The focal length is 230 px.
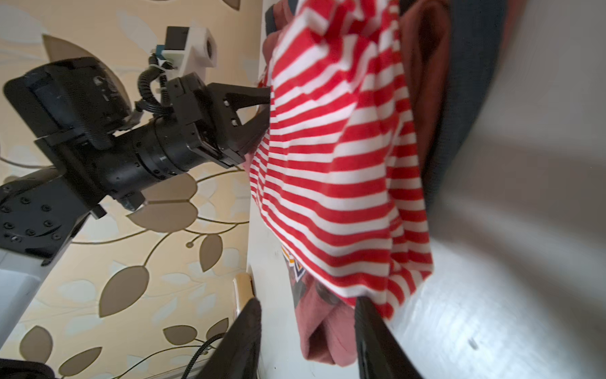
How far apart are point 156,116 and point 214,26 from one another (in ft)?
1.023

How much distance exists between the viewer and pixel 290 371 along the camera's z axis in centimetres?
32.5

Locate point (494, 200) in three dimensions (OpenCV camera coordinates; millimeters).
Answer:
(74, 4, 88)

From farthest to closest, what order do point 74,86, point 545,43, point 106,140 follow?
1. point 106,140
2. point 74,86
3. point 545,43

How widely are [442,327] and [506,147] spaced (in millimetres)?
80

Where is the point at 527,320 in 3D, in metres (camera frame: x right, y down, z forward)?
(0.079, 0.043, 0.081)

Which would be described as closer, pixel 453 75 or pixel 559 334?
pixel 559 334

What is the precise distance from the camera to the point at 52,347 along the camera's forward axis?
0.552 metres

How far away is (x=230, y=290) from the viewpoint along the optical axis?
70.8cm

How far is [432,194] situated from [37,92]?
0.976 feet

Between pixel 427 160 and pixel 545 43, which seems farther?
pixel 427 160

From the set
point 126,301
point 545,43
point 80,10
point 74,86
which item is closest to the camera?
point 545,43

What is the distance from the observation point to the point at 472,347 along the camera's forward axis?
0.098 metres

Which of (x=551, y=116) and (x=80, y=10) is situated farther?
(x=80, y=10)

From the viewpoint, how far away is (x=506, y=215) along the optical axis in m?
0.085

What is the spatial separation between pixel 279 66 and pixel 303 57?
0.021m

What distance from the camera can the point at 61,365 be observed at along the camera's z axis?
0.581 m

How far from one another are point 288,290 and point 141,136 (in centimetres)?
25.1

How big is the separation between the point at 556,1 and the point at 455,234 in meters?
0.081

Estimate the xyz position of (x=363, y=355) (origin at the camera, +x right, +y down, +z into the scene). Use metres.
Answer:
(0.023, 0.058, 0.087)

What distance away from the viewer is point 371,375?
3.14 inches

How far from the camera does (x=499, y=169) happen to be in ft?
0.281

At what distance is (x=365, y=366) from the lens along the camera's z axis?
0.085 metres
